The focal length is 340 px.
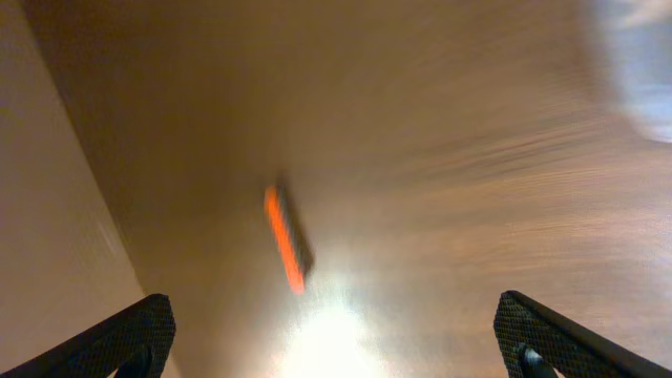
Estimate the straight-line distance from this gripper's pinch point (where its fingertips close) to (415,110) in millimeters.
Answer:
270

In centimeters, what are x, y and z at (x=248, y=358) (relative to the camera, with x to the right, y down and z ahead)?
(-13.3, 25.4, 51.0)

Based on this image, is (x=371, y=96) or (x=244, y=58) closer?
(x=371, y=96)

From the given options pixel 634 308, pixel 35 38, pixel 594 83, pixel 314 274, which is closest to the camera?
pixel 594 83

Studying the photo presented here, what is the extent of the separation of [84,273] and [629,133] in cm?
65.8

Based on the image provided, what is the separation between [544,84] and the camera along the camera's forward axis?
0.947ft

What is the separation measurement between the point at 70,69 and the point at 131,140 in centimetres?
12.6

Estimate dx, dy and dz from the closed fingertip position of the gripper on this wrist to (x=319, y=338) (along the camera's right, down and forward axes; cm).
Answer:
(-2.2, 16.4, 35.8)

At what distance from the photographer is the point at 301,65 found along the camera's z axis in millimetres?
352

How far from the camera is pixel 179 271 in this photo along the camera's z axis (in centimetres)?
50.3

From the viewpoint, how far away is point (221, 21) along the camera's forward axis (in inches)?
14.39

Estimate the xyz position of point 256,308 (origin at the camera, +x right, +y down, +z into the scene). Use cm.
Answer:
(-11.1, 16.4, 47.3)

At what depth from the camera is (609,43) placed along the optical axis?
267mm

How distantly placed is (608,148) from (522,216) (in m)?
0.09

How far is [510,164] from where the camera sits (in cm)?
31.6

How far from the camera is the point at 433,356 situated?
0.40 meters

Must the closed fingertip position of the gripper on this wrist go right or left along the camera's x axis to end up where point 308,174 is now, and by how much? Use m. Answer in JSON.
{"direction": "left", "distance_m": 0.031}

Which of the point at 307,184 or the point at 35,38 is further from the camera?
the point at 35,38

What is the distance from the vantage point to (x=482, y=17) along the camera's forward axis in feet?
0.95

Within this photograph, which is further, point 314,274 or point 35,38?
point 35,38

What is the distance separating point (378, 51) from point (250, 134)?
0.17m

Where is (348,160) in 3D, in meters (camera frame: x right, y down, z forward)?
(0.012, -0.032, 0.366)

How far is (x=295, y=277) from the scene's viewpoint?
0.43 m

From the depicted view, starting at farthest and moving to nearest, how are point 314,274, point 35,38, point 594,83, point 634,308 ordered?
point 35,38 > point 314,274 > point 634,308 > point 594,83

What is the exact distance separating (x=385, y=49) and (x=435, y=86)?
58mm

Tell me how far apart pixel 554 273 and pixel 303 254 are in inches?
10.61

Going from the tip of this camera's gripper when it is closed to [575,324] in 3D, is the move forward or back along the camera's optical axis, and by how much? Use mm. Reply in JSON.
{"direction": "back", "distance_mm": 24}
